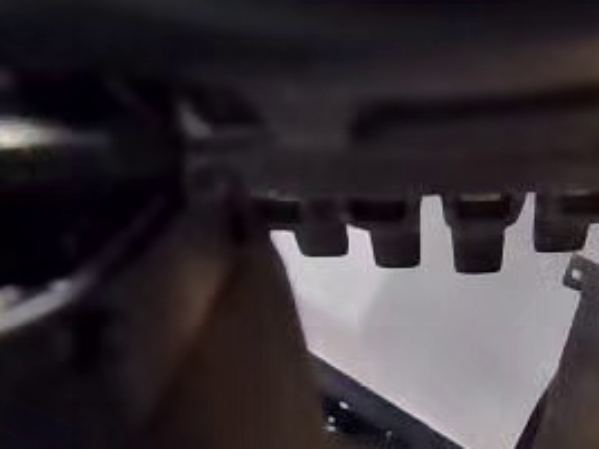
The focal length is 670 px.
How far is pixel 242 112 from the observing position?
0.062 meters

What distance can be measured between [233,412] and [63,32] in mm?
35

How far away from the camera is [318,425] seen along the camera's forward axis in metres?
0.073

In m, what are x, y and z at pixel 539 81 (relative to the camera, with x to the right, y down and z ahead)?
(0.021, -0.013, 0.059)

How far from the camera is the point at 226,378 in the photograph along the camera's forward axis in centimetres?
6.0

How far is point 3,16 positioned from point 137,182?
16 millimetres

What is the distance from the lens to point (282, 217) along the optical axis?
0.112 metres

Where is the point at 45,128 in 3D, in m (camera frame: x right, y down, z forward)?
(-0.020, -0.007, 0.058)

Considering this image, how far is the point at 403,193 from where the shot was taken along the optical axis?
0.236 feet

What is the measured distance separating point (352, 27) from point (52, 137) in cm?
2.6

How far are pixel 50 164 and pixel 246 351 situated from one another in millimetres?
23

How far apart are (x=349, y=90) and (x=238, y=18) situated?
0.011 meters

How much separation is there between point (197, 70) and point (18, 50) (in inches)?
0.56

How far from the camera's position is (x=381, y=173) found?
69 millimetres

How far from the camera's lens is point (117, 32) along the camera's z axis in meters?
0.058

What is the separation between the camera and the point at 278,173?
0.220 ft

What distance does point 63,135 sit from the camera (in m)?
0.058

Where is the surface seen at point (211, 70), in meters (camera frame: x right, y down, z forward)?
(-0.007, -0.013, 0.060)
